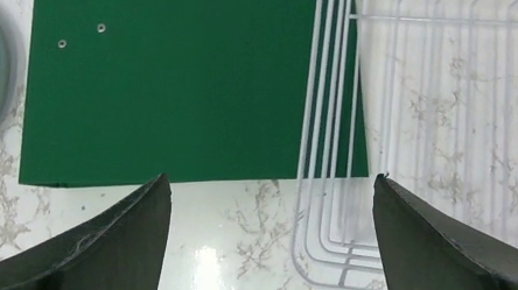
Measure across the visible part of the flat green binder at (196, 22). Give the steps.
True size ~ 24.1 cm
Edge pixels: (34, 9), (312, 32)
Apparent size = sqrt((312 - 34)**2 + (32 - 9)**2) = 279 px
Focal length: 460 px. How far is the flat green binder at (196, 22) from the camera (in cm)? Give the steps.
Distance = focal length * true size / apparent size = 460 * 24.1 / 279 = 39.7 cm
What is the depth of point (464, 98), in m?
0.387
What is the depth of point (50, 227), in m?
0.431
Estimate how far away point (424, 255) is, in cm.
9.9
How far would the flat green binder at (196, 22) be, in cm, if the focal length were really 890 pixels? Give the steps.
Distance = focal length * true size / apparent size = 890 * 24.1 / 279 = 76.9 cm
